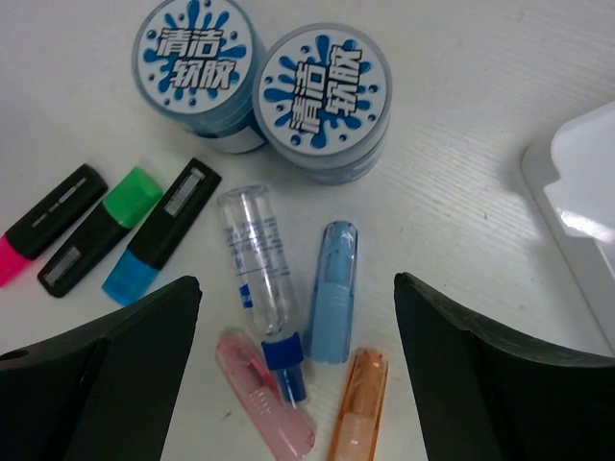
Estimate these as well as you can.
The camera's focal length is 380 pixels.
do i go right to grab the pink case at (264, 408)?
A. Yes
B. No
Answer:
B. No
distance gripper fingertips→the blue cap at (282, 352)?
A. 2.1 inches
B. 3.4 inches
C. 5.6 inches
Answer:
B. 3.4 inches
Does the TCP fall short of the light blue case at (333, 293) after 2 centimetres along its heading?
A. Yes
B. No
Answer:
A. Yes
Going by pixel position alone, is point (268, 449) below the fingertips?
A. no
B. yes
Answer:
B. yes
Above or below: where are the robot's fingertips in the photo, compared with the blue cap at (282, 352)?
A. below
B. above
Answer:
B. above
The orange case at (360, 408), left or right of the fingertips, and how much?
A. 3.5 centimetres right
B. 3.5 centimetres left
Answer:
A. 3.5 centimetres right
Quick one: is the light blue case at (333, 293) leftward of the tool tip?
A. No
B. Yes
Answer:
A. No
